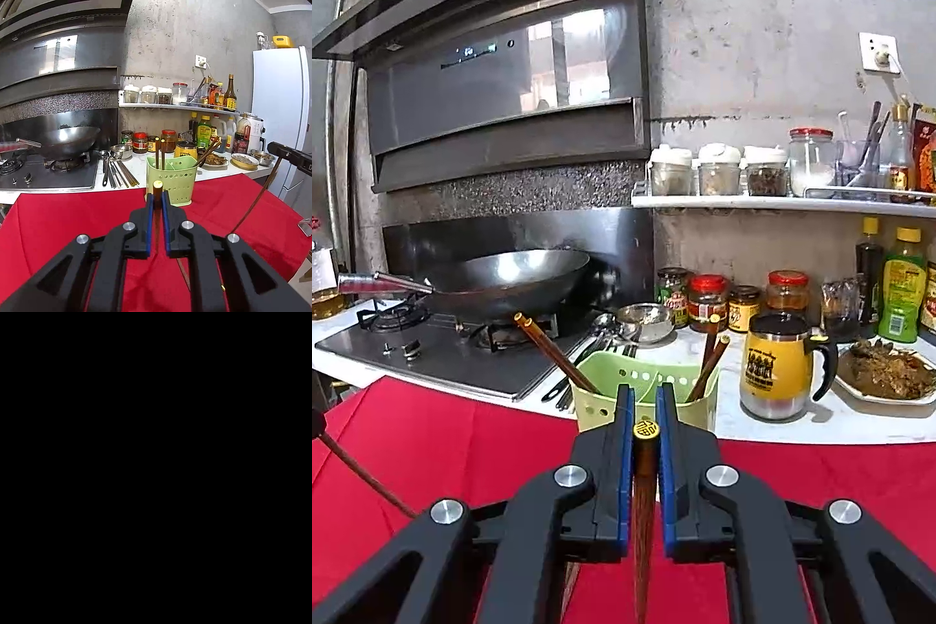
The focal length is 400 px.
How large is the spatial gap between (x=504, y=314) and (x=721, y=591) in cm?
58.4

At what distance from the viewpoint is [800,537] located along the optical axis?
0.066 m

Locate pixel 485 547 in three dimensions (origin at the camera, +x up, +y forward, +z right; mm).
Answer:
(-48, 68, -29)

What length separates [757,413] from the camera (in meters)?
0.523

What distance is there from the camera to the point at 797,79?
0.666m

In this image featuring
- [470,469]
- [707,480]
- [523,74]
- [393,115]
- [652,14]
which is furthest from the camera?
[393,115]

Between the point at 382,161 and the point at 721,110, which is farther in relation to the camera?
the point at 382,161

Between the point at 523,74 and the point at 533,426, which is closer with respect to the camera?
the point at 533,426

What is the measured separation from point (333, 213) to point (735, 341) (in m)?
1.346

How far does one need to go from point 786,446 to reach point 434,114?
43.35 inches

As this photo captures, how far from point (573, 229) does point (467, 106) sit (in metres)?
0.433

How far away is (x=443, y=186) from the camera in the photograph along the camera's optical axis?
1030mm

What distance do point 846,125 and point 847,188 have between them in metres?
0.121

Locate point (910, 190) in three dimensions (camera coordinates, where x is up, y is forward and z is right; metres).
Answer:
(0.219, 0.570, 0.525)

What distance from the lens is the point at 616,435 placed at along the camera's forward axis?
0.097 metres

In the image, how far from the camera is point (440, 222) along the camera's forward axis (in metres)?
1.067

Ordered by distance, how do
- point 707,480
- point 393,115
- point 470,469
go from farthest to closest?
point 393,115 → point 470,469 → point 707,480

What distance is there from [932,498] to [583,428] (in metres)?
0.403

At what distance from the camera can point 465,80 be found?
32.89 inches

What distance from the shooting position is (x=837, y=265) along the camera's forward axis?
764mm

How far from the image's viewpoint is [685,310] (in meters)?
0.849

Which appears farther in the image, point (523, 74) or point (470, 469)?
point (523, 74)

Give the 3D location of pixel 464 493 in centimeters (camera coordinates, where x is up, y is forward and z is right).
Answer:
(-21.2, 40.5, -18.8)
